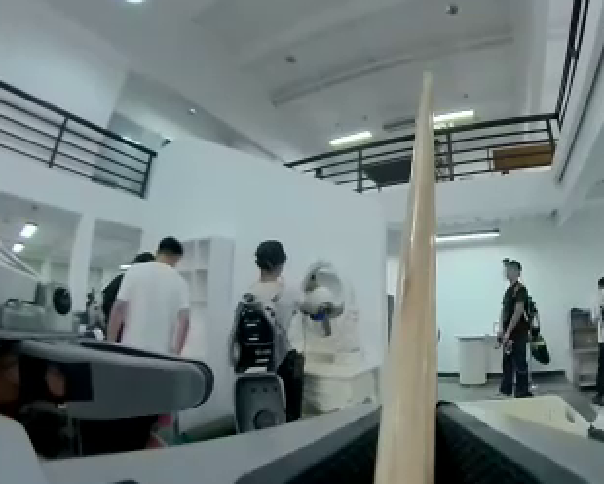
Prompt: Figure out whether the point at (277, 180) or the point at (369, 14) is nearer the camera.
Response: The point at (277, 180).

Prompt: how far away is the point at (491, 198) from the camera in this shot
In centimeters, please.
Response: Around 308 centimeters.

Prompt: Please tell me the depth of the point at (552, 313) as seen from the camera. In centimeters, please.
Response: Around 325 centimeters.

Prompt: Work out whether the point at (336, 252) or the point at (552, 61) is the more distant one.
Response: The point at (552, 61).

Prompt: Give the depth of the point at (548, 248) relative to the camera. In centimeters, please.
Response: Around 345 centimeters.

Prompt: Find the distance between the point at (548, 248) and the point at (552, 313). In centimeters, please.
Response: Around 106 centimeters.

